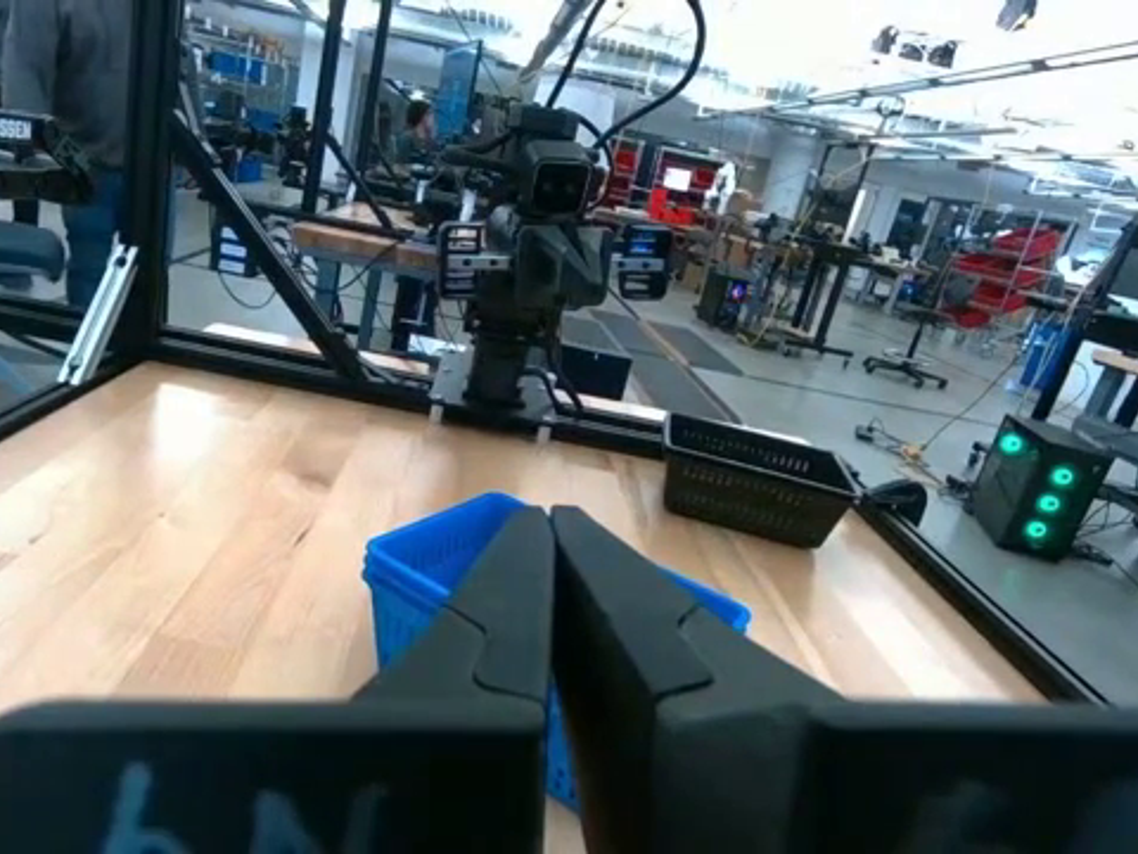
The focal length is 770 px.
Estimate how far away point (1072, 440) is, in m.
3.191
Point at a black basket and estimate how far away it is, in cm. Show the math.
Pixel: (755, 482)
Edges: (668, 458), (848, 509)
Size in pixels = √((848 - 668)² + (509 - 458)²) = 187 px
Physical size ≈ 14.9 cm
Distance = focal length × physical size / size in pixels = 770 × 14.9 / 187 = 61.4 cm
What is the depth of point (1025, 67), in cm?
472.3
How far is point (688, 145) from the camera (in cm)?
562.2
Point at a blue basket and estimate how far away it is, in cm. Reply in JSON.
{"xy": [444, 556], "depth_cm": 39.7}
